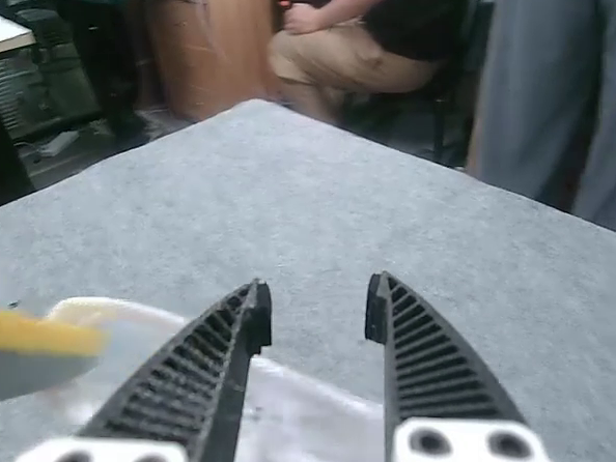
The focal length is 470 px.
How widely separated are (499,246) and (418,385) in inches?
14.08

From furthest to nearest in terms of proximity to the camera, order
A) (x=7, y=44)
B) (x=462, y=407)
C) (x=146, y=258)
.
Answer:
(x=7, y=44), (x=146, y=258), (x=462, y=407)

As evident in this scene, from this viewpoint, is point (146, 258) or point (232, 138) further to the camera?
point (232, 138)

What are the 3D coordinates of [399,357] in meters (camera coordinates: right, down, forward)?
(0.020, 0.027, 0.102)

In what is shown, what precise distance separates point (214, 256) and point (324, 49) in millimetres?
992

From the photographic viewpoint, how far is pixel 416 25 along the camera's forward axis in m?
1.198

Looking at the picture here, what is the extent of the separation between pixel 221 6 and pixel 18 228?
4.483ft

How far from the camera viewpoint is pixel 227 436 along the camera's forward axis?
0.092 metres

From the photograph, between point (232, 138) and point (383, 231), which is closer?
point (383, 231)

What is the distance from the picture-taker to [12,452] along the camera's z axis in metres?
0.293

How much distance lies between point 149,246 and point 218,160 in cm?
16.5

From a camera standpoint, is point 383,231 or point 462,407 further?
point 383,231

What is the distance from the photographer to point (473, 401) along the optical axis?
0.089 metres

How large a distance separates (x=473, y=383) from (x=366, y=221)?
0.370 meters

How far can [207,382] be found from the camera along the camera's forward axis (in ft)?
0.305

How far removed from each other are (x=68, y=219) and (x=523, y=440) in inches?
19.75

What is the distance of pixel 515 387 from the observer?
309 mm

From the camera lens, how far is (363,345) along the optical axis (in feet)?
1.126

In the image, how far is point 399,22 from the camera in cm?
119.3

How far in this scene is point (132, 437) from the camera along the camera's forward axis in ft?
0.257

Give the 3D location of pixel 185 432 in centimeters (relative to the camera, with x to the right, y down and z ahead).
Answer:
(-2.1, 3.4, 8.1)

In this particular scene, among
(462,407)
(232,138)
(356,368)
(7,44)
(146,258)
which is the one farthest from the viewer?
(7,44)

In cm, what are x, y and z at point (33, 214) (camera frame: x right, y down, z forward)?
(-28.7, -1.7, 49.7)
